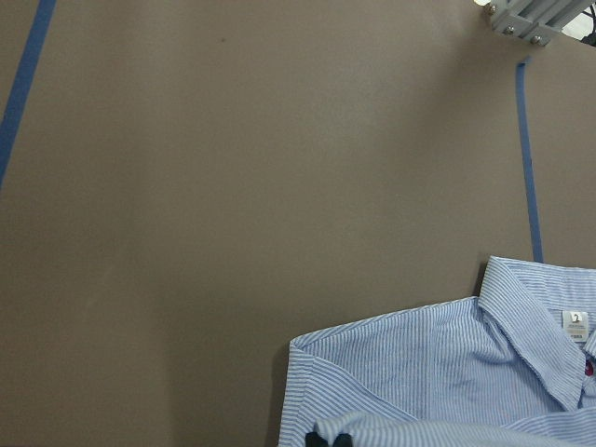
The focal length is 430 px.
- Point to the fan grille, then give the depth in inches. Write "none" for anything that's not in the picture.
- none
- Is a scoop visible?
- no
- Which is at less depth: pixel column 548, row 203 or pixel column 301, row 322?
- pixel column 301, row 322
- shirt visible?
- yes
